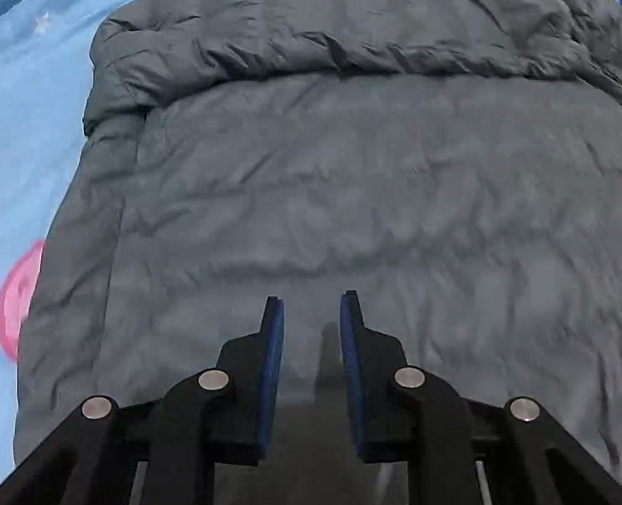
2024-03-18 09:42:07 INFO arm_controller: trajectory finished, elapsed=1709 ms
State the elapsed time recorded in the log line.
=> 1709 ms
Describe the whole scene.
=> A grey, puffy quilted item that looks like a garment or blanket fills most of the view, with a thick fold across its top. Light blue fabric with a pink shape shows along the left side. At the bottom, two black gripper fingers with blue inner faces point toward the item with nothing between them.
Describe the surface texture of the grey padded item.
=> Quilted and wrinkled, with stitched lines
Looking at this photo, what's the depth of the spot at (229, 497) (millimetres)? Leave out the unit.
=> 118
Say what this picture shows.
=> A two-fingered black gripper is held open over a grey quilted padded item lying on a light blue surface.
